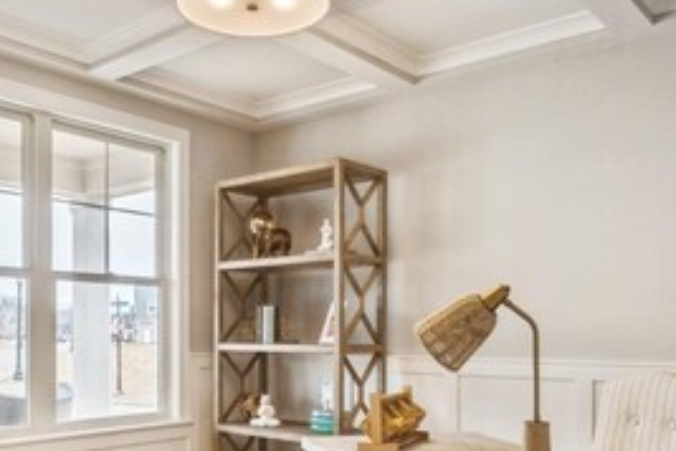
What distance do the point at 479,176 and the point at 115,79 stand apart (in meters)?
2.12

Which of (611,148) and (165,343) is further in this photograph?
(165,343)

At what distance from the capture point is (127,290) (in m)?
4.62

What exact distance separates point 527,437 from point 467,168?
9.28ft

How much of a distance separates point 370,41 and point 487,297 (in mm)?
2426

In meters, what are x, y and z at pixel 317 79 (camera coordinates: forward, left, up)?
(4.72, 0.13, 0.85)

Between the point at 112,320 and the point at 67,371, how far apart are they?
443mm

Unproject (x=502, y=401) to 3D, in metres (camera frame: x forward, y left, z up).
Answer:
(4.08, -0.90, -0.97)

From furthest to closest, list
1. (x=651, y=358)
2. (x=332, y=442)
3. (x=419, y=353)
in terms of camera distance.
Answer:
(x=419, y=353), (x=651, y=358), (x=332, y=442)

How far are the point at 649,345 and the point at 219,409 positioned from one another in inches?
104

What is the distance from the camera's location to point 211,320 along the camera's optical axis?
4.99 metres

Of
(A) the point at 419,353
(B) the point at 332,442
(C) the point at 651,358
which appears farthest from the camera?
(A) the point at 419,353

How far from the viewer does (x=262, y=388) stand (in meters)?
5.11

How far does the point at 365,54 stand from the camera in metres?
4.05

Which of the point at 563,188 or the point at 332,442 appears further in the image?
the point at 563,188

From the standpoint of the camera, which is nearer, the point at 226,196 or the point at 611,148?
the point at 611,148

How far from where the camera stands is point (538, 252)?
411 centimetres

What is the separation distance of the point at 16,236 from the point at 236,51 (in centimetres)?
157

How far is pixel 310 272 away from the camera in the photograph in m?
5.01

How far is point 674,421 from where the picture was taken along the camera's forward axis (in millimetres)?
2438

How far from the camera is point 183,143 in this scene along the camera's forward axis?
495cm

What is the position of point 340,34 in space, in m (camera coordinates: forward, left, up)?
(3.87, 0.00, 0.91)

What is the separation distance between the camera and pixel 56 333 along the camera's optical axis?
4.13m
